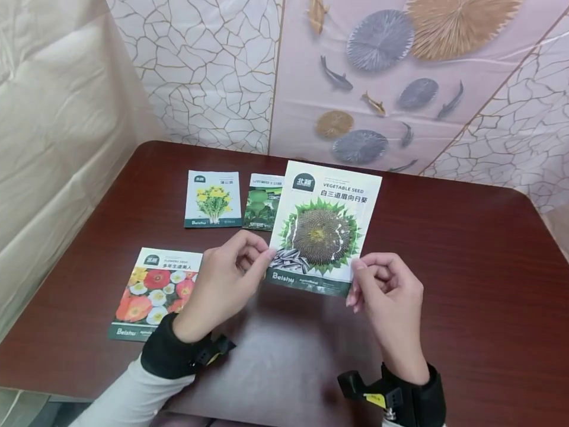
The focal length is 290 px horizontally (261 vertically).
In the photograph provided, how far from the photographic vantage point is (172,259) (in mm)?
519

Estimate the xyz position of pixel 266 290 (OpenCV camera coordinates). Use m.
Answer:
(-0.031, 0.151, 0.505)

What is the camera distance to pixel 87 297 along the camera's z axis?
1.484ft

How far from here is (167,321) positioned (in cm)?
31.5

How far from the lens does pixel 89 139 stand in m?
0.50

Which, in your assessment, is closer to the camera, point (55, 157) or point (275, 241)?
point (275, 241)

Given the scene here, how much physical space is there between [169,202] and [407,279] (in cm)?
48.7

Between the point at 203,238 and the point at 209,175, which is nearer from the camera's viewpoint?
the point at 203,238

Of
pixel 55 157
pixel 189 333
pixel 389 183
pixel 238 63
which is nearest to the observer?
pixel 189 333

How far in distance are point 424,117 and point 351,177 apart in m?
0.35

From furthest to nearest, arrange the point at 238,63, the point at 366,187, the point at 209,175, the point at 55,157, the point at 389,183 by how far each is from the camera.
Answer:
the point at 389,183 → the point at 209,175 → the point at 238,63 → the point at 55,157 → the point at 366,187

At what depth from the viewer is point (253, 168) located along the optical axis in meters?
0.70

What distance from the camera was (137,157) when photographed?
0.69 meters

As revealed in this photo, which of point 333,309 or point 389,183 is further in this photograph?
point 389,183

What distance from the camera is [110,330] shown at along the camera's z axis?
0.43m

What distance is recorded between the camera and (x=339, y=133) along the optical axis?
0.64m

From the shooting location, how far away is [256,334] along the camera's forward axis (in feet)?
1.52

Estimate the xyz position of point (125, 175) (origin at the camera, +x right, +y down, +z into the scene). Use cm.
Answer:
(-36.9, -9.9, 64.6)

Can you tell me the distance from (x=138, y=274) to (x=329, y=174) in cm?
38.7

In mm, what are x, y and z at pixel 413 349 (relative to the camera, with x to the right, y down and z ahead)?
(136, 159, 310)

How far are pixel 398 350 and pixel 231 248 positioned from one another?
213 mm

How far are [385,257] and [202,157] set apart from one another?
53.4 centimetres

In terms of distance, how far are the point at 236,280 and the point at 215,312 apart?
4.2cm
